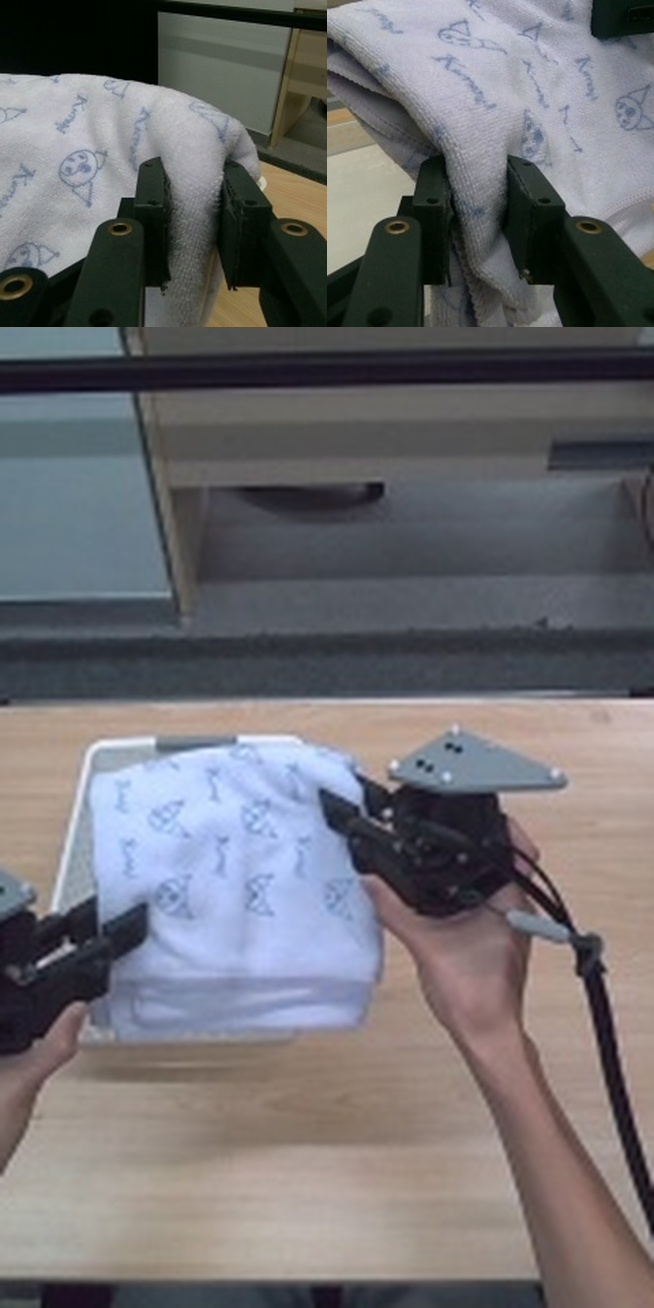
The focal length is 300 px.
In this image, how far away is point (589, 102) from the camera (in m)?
0.17

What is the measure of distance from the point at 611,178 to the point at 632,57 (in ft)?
0.26

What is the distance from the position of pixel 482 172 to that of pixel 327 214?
0.30 m

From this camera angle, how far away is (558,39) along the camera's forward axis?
0.17m

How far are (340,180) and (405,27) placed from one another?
0.32 metres

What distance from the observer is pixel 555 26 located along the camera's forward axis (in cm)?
16.8

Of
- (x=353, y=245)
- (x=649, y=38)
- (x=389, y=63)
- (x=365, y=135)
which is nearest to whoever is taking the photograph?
(x=389, y=63)

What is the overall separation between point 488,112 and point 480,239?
0.125ft

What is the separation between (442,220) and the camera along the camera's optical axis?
0.239 feet

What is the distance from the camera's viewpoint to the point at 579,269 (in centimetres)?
6.5

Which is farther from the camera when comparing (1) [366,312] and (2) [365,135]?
(2) [365,135]

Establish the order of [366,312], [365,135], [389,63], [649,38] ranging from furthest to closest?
[365,135] → [649,38] → [389,63] → [366,312]

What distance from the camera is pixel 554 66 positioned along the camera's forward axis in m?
0.16

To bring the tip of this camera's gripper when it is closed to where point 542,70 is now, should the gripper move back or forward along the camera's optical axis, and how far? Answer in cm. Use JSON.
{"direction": "forward", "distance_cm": 3.9}

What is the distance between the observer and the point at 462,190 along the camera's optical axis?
0.09 metres

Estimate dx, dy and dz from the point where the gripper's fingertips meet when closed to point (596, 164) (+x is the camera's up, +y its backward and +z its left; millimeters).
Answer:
(7, -46, -60)

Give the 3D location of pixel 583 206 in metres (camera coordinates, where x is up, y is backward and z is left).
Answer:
(-0.018, -0.133, -0.039)

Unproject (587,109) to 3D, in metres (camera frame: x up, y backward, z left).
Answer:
(0.029, -0.169, -0.052)

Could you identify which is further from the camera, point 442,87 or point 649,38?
point 649,38

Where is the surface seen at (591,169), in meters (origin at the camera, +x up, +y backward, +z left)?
(-0.003, -0.155, -0.049)

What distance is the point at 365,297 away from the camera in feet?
0.16

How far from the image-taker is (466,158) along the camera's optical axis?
0.276 ft

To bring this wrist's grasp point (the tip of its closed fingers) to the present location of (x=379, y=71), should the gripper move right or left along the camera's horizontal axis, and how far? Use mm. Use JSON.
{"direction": "left", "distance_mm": 23}

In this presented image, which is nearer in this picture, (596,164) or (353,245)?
(596,164)

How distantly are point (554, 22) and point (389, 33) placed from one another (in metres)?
0.11

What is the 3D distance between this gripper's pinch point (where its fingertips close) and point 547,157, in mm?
30

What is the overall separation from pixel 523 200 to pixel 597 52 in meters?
0.13
